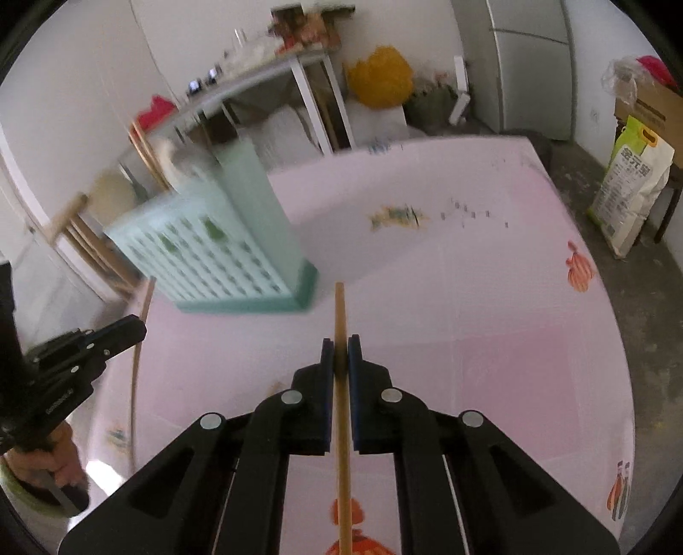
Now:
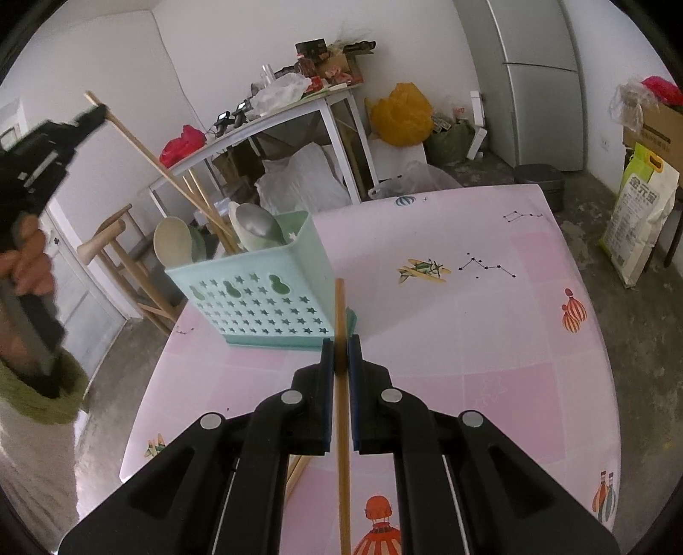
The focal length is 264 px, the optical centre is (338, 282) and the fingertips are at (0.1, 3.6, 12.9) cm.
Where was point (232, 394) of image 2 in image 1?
[183, 369]
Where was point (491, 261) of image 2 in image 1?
[479, 209]
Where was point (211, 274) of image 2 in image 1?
[145, 227]
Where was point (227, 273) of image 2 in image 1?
[158, 223]
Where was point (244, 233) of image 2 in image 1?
[178, 177]
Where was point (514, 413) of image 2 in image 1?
[518, 388]
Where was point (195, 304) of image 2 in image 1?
[139, 267]
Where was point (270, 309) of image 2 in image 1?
[212, 265]
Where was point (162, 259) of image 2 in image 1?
[100, 219]
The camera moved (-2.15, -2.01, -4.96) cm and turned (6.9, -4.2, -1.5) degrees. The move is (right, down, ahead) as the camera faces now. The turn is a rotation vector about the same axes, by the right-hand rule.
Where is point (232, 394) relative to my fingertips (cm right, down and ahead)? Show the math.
Same point in image 1: (183, 369)
Lens distortion: too large to triangulate
Depth by eye ~ 27.7 cm
Right of the camera ~ -12.7 cm
Down from the camera ~ 13.5 cm
Offset = (right, down, depth) - fingertips = (-12.7, 13.5, 27.7) - (0.1, 3.6, 12.9) = (-12.8, 9.9, 14.8) cm
Between the fingers? no
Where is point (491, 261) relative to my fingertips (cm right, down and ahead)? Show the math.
Same point in image 1: (479, 209)
Lens distortion: too large to triangulate
Depth by eye ~ 29.7 cm
Right of the camera ~ 19.8 cm
Down from the camera ~ -2.6 cm
Offset = (right, down, depth) - fingertips = (19.8, -2.6, 29.7) - (0.1, 3.6, 12.9) = (19.7, -6.2, 16.8) cm
Between the fingers? no
